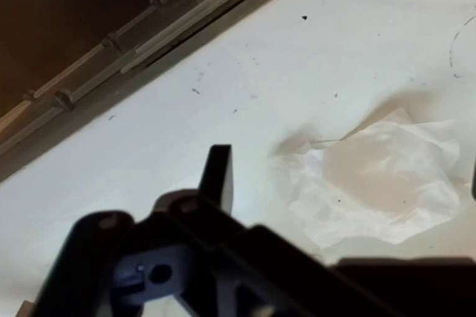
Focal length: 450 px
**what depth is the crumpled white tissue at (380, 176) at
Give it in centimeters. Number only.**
38.7

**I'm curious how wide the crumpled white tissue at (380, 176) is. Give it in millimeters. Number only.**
100

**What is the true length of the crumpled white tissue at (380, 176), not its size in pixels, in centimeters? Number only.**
15.2

